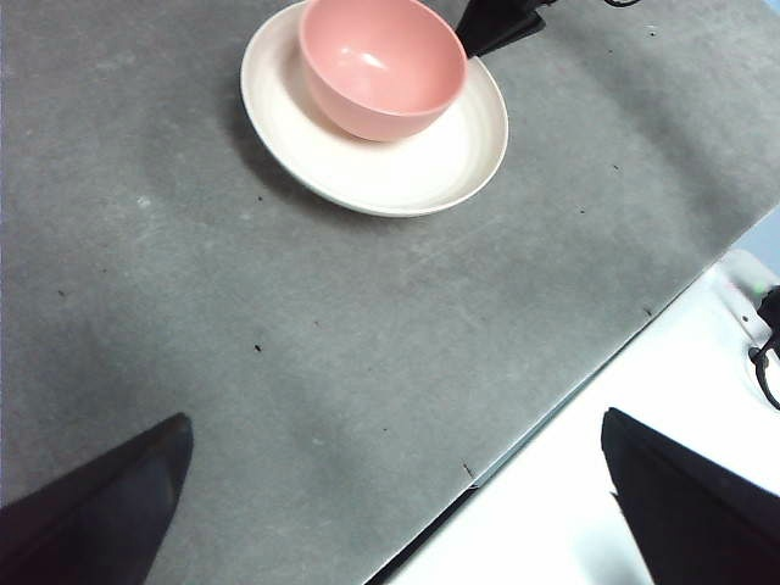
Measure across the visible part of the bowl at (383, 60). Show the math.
True size ≈ 12.5 cm
Opposite edges: (305, 70), (466, 70)
Size in the image = 466 − 305 = 161 px
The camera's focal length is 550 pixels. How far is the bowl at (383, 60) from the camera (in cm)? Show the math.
Depth = focal length × true size ÷ size in the image = 550 × 12.5 ÷ 161 = 42.7 cm
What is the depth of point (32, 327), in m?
0.331
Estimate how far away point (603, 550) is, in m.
0.360
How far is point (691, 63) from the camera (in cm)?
67.9
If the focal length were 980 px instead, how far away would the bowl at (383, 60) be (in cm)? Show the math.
Depth = focal length × true size ÷ size in the image = 980 × 12.5 ÷ 161 = 76.1 cm
